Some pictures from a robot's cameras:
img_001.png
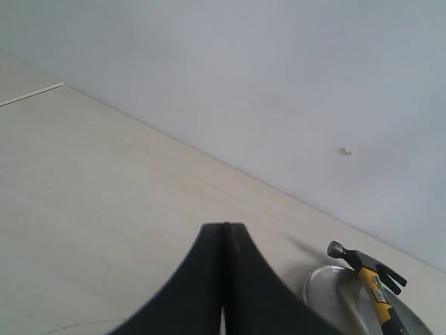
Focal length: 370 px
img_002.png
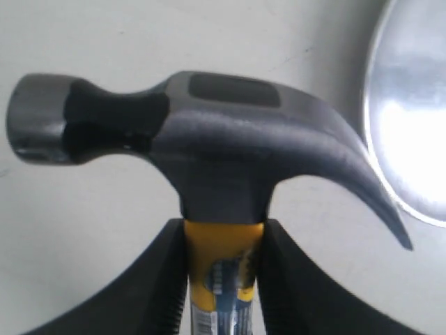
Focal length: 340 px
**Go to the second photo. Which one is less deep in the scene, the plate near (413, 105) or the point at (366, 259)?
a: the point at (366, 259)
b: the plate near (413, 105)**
b

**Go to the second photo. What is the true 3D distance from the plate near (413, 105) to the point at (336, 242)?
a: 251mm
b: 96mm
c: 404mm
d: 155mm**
b

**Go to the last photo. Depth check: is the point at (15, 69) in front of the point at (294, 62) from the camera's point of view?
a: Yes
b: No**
a

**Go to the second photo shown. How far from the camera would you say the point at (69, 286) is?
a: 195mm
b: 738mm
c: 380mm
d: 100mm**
a

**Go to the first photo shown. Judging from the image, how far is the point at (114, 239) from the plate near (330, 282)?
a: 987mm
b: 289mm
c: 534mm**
b

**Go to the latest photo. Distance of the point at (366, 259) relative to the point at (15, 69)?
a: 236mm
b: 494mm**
a

